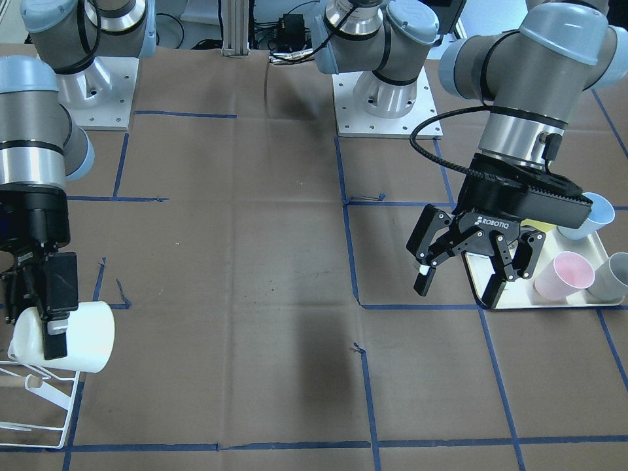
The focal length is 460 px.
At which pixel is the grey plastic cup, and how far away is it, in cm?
(621, 275), 87.9 cm
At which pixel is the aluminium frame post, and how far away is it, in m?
(235, 13), 1.090 m
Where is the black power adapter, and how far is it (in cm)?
(291, 25), 223.5 cm
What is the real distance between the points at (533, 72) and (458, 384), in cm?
55.6
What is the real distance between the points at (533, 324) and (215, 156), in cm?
73.2
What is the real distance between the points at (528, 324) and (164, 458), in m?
0.700
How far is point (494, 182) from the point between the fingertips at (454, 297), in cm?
15.0
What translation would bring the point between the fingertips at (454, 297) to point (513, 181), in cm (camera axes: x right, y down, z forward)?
2.6, -13.0, -8.2
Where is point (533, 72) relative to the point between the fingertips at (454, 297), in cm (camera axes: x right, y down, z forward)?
3.3, -23.2, -10.6
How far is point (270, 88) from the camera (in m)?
1.140
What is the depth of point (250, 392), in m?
0.777
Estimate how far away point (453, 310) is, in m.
0.871
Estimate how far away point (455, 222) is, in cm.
50.5
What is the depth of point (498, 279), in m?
0.543
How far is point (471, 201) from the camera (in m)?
0.492
